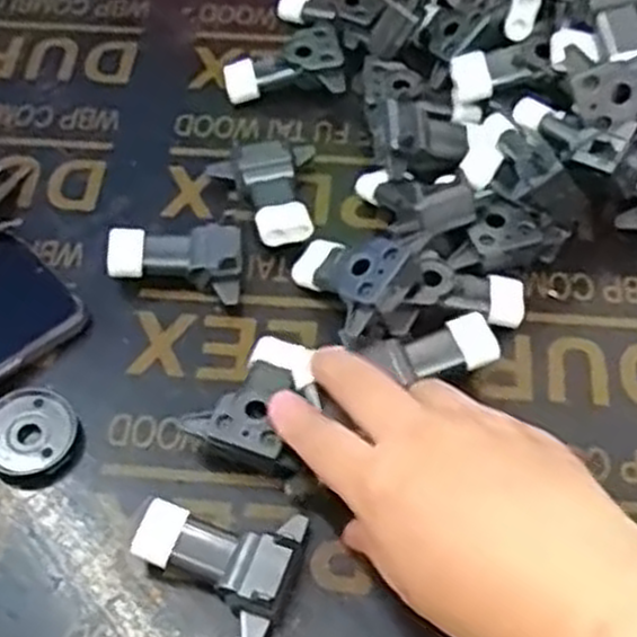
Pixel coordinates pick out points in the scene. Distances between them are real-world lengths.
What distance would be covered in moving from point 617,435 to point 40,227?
305mm

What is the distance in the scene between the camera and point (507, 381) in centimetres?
42.0

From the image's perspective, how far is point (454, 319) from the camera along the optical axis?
421 mm

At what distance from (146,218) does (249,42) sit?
0.150 metres

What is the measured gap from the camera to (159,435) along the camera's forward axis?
40.6cm

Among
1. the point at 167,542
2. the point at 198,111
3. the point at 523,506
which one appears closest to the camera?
the point at 523,506

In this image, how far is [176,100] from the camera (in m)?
0.531

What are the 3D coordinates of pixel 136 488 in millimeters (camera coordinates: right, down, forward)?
(-81, 76, 390)

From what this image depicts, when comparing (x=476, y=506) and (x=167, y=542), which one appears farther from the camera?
(x=167, y=542)

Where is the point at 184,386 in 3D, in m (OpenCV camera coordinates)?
(-0.064, 0.033, 0.424)

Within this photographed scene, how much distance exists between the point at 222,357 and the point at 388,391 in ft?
0.393

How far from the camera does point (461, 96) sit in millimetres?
498

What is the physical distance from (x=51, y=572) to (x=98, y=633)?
0.112 feet

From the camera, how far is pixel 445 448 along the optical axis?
307mm

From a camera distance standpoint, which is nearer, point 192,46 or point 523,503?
point 523,503

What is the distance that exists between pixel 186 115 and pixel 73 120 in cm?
6.4

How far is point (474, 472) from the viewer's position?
0.969ft

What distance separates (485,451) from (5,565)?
0.210 metres

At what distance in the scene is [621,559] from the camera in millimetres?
260

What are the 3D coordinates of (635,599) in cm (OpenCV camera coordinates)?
(9.0, 8.0, 25.0)

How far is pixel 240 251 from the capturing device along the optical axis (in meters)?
0.453

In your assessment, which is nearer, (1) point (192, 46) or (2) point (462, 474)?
(2) point (462, 474)

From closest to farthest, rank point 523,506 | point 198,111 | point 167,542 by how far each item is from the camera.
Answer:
point 523,506
point 167,542
point 198,111
